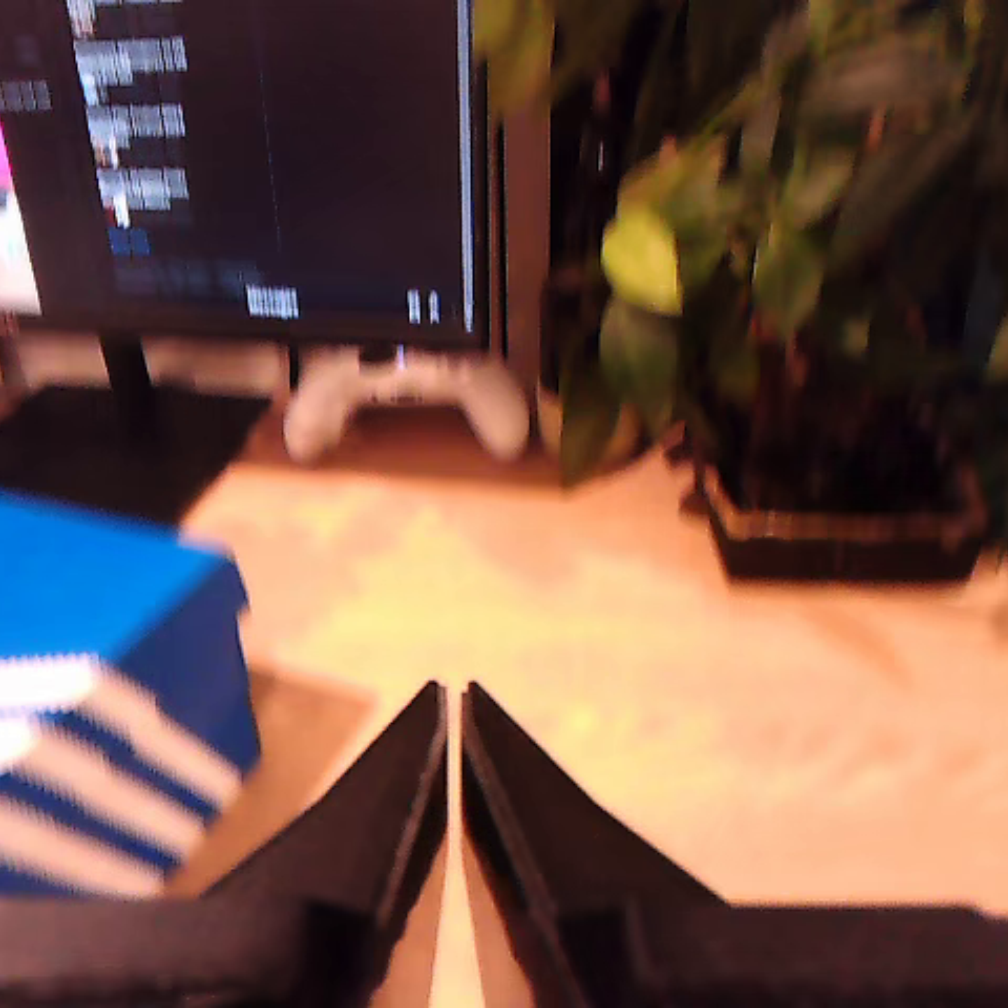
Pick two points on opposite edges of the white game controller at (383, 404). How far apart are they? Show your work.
Real size ≈ 15.6 cm
Endpoints: (284, 405), (525, 403)
Size in pixels = √((525 - 284)² + (405 - 403)²) = 241 px
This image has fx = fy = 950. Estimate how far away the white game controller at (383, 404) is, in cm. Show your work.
Distance from the camera = focal length · real size / size in pixels = 950 · 15.6 / 241 = 61.5 cm
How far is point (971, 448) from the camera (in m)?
0.506
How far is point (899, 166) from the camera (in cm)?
36.9
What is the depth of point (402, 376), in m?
0.621
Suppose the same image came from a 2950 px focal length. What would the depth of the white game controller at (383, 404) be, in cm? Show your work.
Distance from the camera = focal length · real size / size in pixels = 2950 · 15.6 / 241 = 191.0 cm
